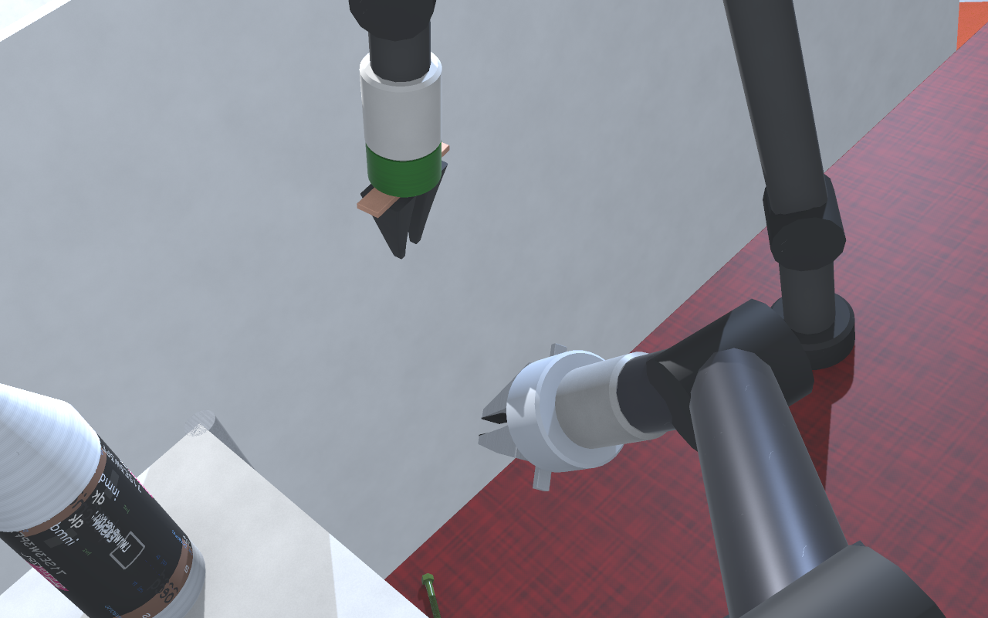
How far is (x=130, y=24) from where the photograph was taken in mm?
810

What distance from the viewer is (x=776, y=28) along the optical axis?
2.283ft

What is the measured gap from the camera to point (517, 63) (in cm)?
110.0

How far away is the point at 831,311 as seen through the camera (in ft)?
2.948

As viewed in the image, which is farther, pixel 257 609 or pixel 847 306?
pixel 847 306

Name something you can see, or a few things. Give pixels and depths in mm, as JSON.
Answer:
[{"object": "bolt", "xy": [431, 593], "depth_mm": 858}]

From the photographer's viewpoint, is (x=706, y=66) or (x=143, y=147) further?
(x=706, y=66)

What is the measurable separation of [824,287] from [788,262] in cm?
5.8

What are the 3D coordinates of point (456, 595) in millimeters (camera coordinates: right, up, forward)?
(-32, -244, 859)

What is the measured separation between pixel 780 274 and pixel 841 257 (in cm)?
15.9

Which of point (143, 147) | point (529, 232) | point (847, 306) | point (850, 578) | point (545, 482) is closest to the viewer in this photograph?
point (850, 578)

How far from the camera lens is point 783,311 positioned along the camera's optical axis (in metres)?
0.935

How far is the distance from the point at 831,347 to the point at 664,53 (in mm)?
507

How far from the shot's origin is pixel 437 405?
124.5cm

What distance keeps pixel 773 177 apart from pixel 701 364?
311 millimetres

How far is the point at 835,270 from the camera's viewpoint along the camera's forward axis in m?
1.000

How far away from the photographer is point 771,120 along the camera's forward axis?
0.750m

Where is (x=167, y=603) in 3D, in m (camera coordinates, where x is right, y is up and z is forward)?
(-0.167, -0.151, 0.517)
